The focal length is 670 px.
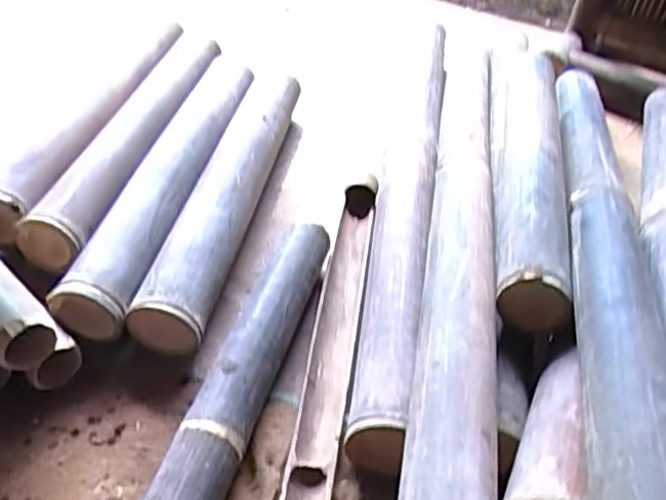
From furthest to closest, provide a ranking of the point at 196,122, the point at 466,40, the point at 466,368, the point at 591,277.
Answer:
the point at 466,40 > the point at 196,122 > the point at 591,277 > the point at 466,368

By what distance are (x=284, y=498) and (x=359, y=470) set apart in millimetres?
75

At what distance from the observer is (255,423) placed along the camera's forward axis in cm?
64.8

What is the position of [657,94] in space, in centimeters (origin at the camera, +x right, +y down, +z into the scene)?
(55.1, -26.4, 113.8)

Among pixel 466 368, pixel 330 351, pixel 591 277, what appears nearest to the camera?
pixel 466 368

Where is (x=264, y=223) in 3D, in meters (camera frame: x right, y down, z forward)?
(-0.090, -0.034, 0.882)

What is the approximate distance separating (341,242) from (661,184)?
1.367ft

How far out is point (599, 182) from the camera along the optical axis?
0.793 m

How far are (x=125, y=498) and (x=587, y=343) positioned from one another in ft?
1.394

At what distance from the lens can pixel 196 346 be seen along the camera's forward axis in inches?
27.31

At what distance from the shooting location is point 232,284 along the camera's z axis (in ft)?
2.660

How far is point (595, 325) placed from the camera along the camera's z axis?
570 mm

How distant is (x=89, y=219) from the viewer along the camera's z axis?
2.617 feet

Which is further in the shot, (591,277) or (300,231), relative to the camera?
(300,231)

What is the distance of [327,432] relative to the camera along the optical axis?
64.7 cm

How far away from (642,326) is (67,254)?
0.586m

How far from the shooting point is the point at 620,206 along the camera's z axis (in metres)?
0.736

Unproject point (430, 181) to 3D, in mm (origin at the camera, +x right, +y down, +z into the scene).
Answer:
(127, -89, 872)

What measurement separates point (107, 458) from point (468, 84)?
0.820 metres

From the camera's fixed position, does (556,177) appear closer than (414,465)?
No

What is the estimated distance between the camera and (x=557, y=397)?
1.910 ft

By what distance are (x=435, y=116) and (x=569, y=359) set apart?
0.514m
